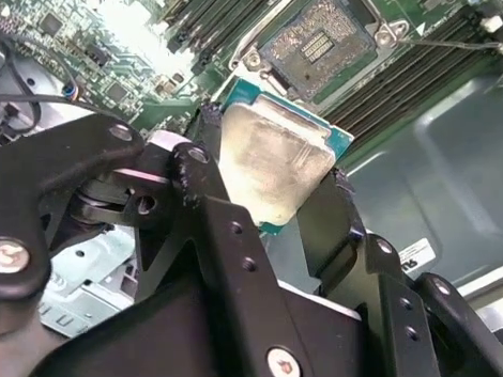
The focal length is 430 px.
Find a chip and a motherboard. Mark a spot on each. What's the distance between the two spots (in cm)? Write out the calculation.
Chip: pixel (325, 38), depth: about 27.3 cm
Motherboard: pixel (323, 17), depth: about 26.4 cm
Gap in the image plane: about 1.1 cm
Depth gap = 27.3 - 26.4 = 0.9 cm
Total distance = sqrt(gap in the image plane^2 + depth gap^2) = sqrt(1.1^2 + 0.9^2) = 1.4 cm
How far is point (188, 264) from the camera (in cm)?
9.1
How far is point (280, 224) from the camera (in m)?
0.164
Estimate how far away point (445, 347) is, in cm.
10.1
